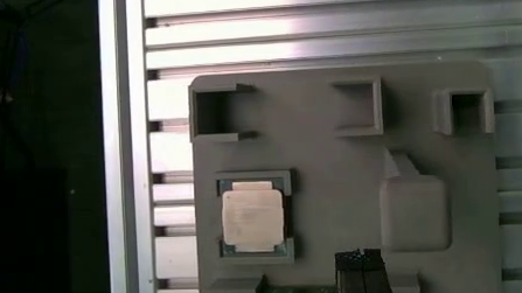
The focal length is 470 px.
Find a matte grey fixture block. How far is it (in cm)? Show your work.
Position in the image: (327, 126)
Opposite edges: (195, 202), (497, 186)
Apparent size = √((497 - 195)² + (202 - 186)²) = 302 px
Physical size ≈ 21.8 cm
Depth = focal length × physical size / apparent size = 470 × 21.8 / 302 = 33.9 cm
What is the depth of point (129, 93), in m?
0.359
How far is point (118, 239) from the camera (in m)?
0.354
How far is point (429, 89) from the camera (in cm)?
33.2
